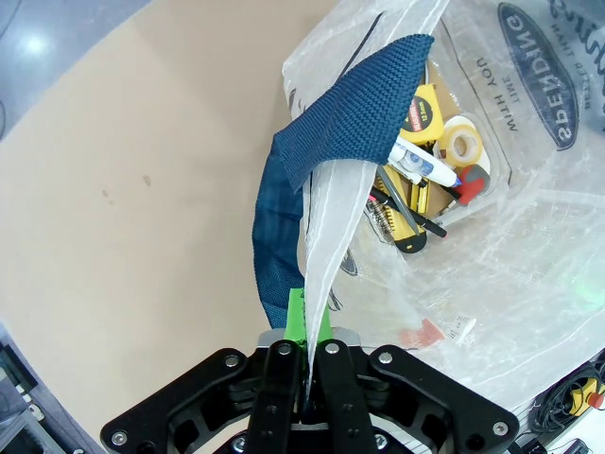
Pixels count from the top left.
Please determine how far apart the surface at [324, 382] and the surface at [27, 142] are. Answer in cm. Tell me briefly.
Close to 47.3cm.
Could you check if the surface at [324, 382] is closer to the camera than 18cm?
yes
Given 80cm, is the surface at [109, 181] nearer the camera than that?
yes
